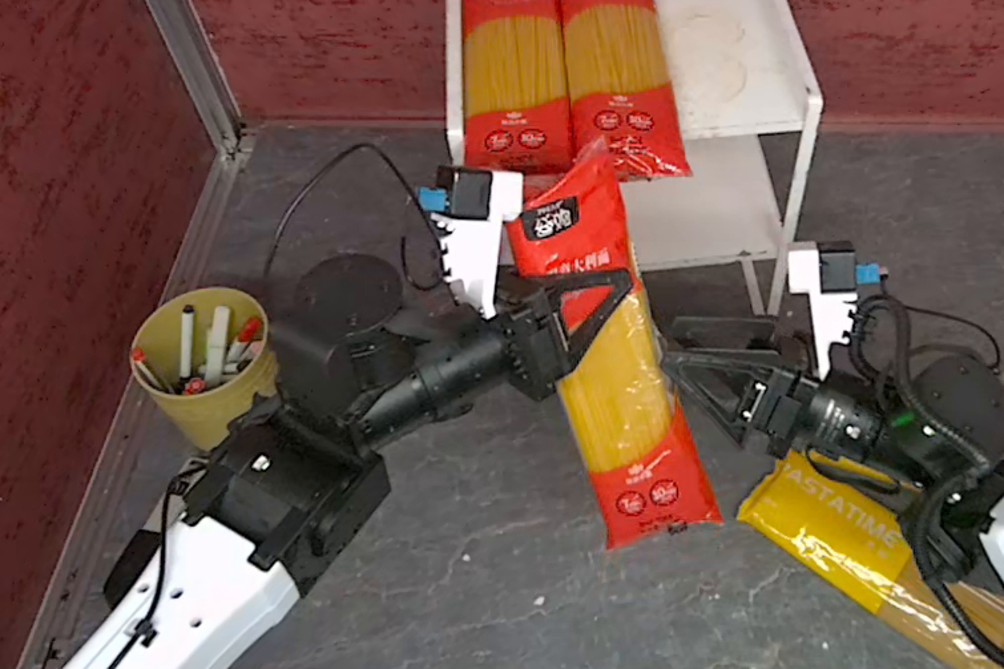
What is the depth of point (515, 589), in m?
0.869
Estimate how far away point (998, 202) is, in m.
1.163
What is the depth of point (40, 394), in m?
0.896
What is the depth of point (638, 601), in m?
0.864
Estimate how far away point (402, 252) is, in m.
0.591
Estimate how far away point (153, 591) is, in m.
0.469
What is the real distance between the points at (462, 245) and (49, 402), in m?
0.575
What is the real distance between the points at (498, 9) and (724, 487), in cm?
49.1
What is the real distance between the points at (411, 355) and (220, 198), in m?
0.774
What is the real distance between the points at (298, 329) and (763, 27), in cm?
50.9
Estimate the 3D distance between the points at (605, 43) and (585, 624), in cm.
50.6
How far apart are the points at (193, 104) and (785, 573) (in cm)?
89.5
